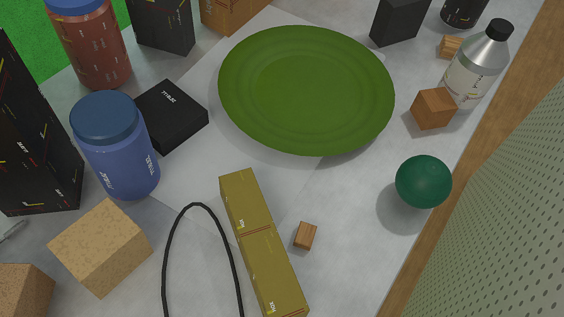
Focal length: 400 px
Operator: The box @ 170,116 closer than 25 centimetres to the lens? Write 1 for yes and 0 for no.
Robot: 0
Operator: Please identify which of the plate @ 306,90 and pixel 8,200 is nearest the camera.
Robot: The closer one is pixel 8,200.
Operator: Pixel 421,163 and the cube @ 433,108: which one is nearer to the camera?
Robot: Pixel 421,163, it seems.
Operator: Check if pixel 443,61 is closer to camera than pixel 490,85. Write 1 for yes and 0 for no.
Robot: 0
Operator: How far away does pixel 276,124 sit from the point where this was shot?
Robot: Somewhere near 55.7 centimetres.
Operator: Check whether the distance from the camera to pixel 87,83 exceeds 40 centimetres. Write 1 for yes and 0 for no.
Robot: 1
Operator: What's the length of the vector from the plate @ 306,90 to the cube @ 433,108?
Robot: Close to 18.1 centimetres.
